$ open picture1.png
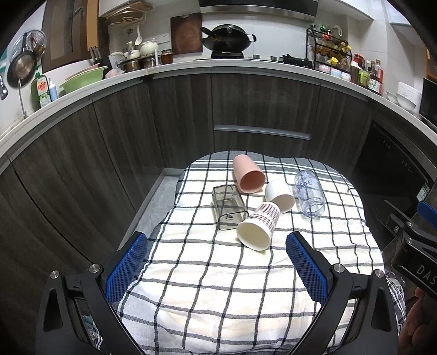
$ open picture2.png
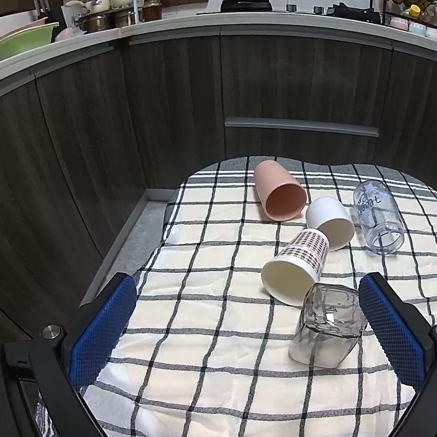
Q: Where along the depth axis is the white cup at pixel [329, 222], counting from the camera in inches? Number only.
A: 14.3
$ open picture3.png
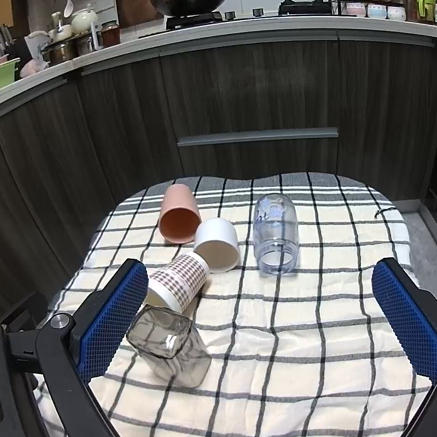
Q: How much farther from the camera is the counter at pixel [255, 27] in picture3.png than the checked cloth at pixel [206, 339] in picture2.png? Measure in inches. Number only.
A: 19.1
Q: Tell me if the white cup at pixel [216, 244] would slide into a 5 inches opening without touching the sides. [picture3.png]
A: yes
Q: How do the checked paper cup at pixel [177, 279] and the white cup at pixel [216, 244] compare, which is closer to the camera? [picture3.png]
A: checked paper cup
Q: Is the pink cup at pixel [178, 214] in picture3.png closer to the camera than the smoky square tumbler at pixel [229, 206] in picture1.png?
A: no
